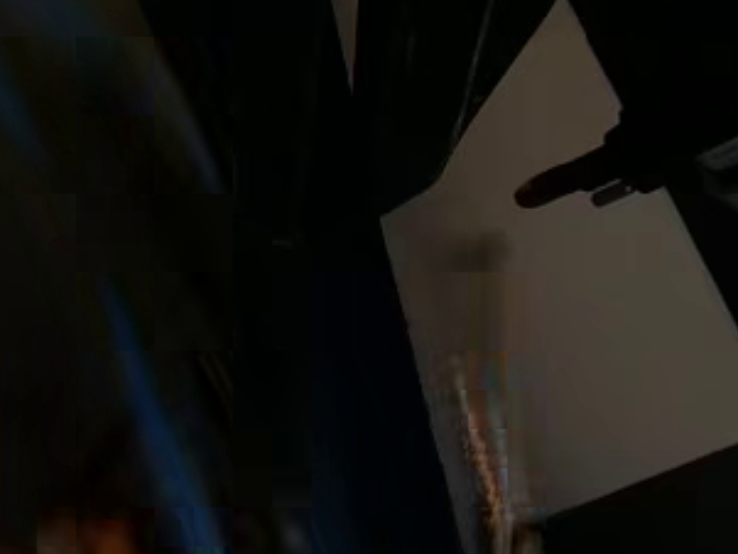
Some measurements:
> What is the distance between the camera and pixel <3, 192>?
approx. 5.7 in
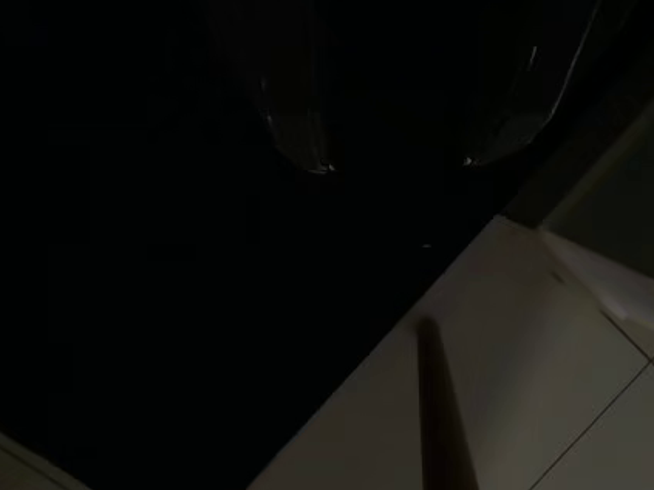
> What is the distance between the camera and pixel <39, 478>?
approx. 29.5 in
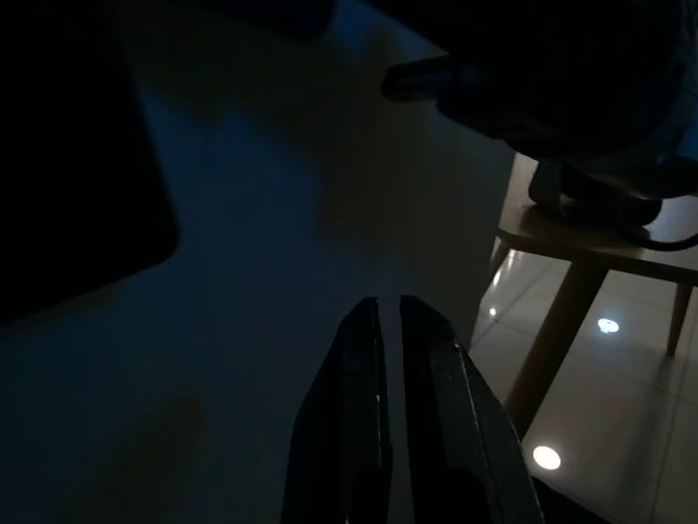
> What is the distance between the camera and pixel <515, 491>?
approx. 2.5 in
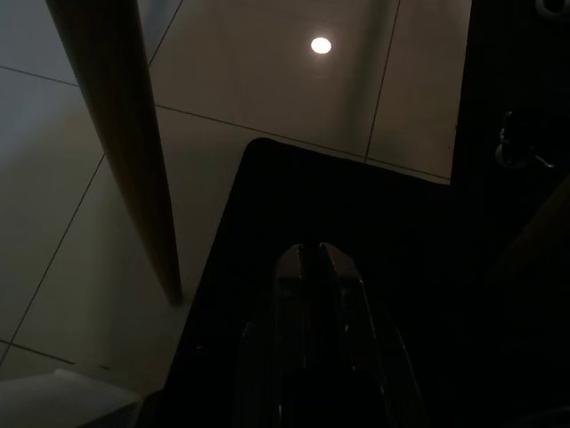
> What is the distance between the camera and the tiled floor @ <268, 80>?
approx. 35.3 in
